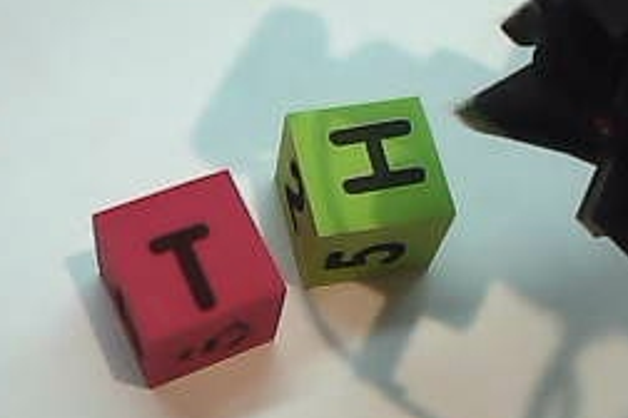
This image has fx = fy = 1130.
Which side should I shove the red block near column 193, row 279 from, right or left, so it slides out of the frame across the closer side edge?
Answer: right
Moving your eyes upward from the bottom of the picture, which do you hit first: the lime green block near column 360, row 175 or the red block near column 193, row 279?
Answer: the red block
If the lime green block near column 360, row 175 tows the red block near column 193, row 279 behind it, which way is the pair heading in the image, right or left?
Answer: right
